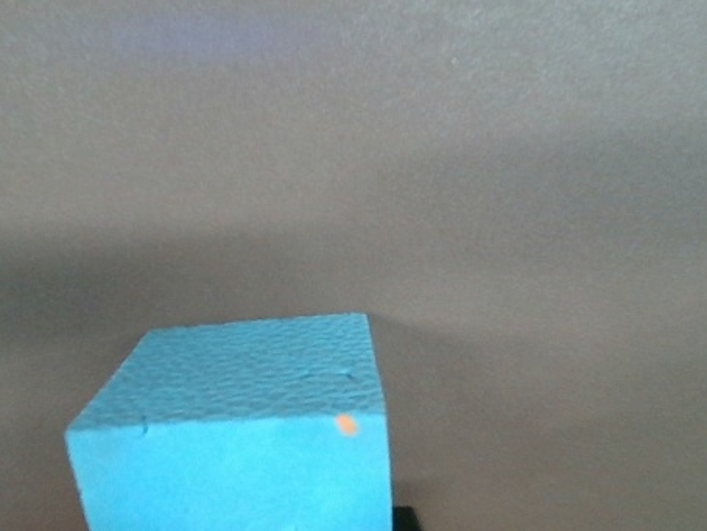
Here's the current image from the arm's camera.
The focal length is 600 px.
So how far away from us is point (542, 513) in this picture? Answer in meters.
0.177 m.
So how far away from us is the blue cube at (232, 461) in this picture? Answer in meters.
0.105 m.
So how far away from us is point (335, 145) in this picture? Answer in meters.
0.150 m.
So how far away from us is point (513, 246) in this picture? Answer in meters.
0.158 m.
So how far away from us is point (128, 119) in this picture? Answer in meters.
0.145 m.
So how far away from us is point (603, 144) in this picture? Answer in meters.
0.154 m.
